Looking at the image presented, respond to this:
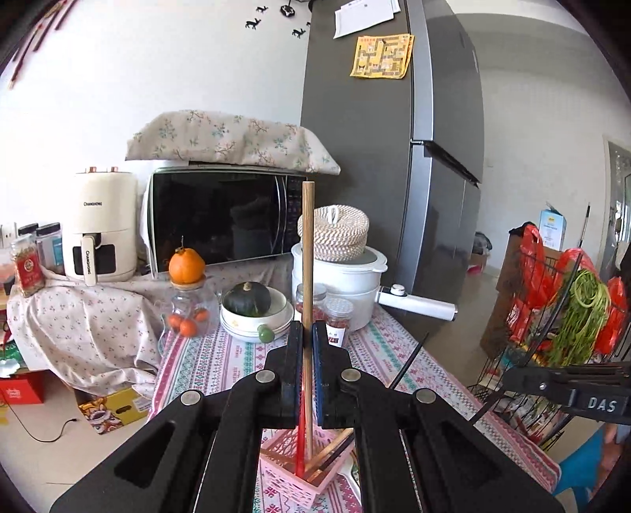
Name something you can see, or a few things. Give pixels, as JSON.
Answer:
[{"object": "wooden chopstick", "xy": [307, 251]}]

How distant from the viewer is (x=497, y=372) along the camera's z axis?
1.404 feet

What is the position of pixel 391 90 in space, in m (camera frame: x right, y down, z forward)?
(0.271, -0.572, 0.599)

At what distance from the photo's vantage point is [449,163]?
0.701 meters

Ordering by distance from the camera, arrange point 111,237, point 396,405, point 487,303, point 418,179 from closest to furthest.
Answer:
point 396,405 < point 111,237 < point 418,179 < point 487,303

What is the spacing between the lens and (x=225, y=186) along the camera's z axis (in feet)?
1.857

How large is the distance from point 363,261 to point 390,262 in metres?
0.230

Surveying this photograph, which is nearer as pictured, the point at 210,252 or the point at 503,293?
the point at 210,252

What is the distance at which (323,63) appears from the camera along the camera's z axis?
0.780m

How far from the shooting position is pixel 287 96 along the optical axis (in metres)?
0.897

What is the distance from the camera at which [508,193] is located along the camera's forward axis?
206.9cm

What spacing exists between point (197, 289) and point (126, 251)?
0.253 m

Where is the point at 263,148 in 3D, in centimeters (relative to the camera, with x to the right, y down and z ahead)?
(-11.9, -31.2, 58.0)

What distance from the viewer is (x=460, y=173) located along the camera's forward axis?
0.795 m

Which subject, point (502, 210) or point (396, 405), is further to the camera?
point (502, 210)

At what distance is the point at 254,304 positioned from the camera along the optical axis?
506 millimetres

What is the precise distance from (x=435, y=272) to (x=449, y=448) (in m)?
0.884

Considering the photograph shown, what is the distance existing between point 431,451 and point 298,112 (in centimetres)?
118.9
